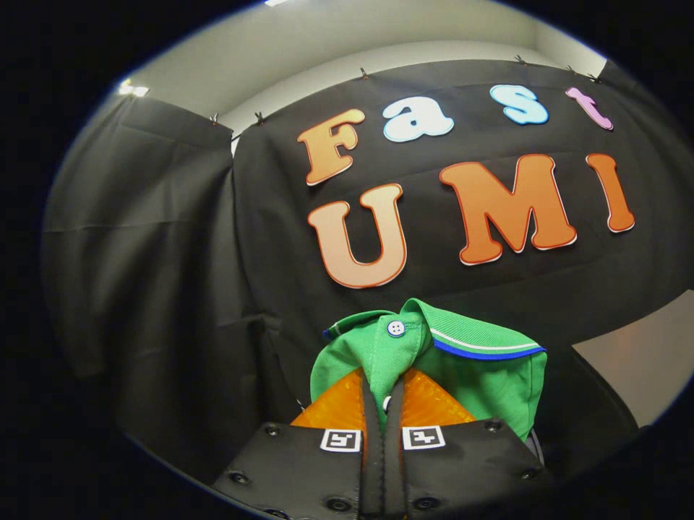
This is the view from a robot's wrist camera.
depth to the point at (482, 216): 554mm.
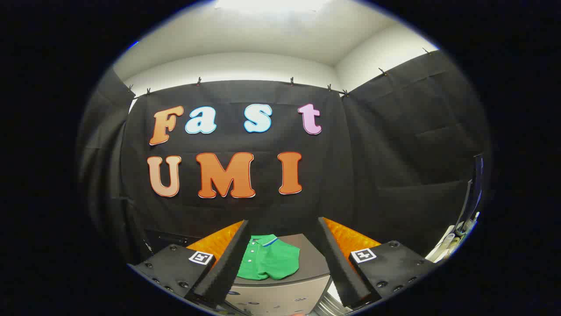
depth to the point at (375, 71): 1038mm.
